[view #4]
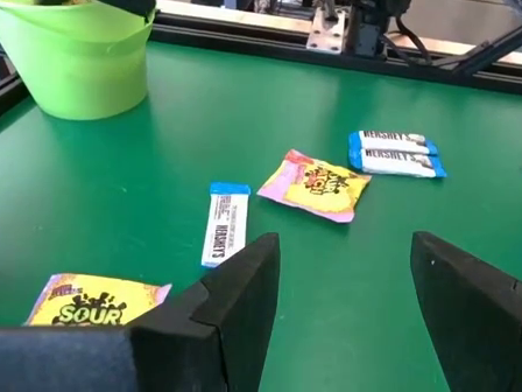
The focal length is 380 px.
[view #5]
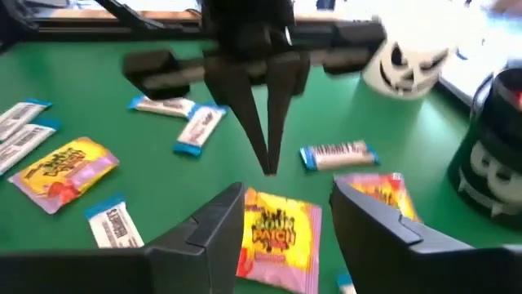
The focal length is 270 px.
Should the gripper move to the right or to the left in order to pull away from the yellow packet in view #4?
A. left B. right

B.

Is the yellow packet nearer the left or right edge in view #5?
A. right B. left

B.

